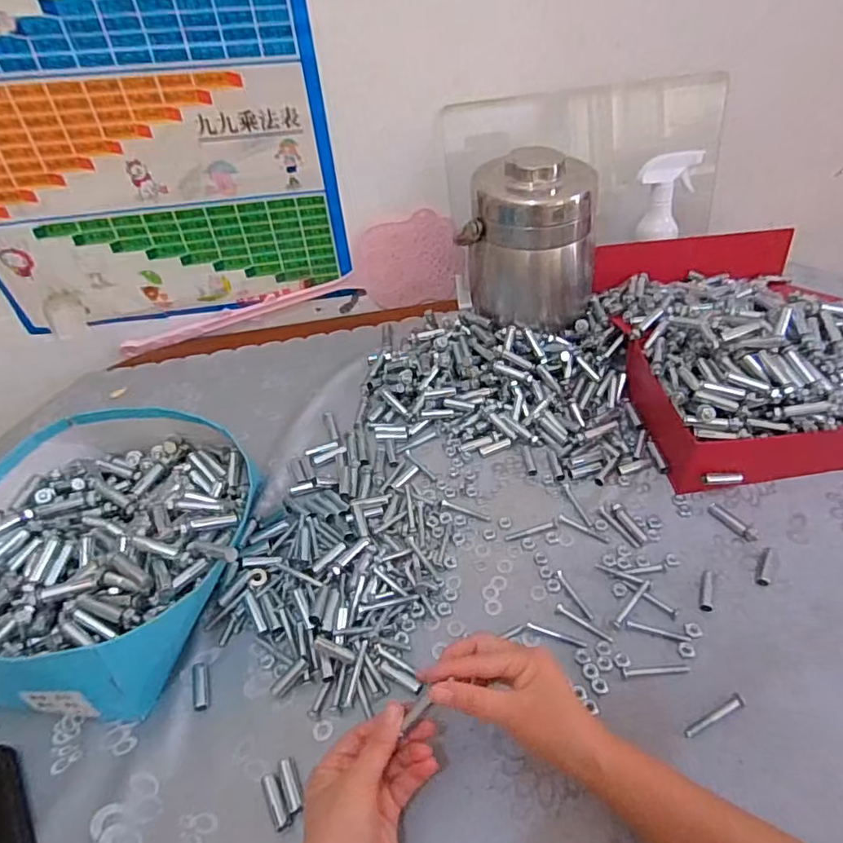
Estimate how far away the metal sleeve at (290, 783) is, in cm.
43.2
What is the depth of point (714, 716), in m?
0.448
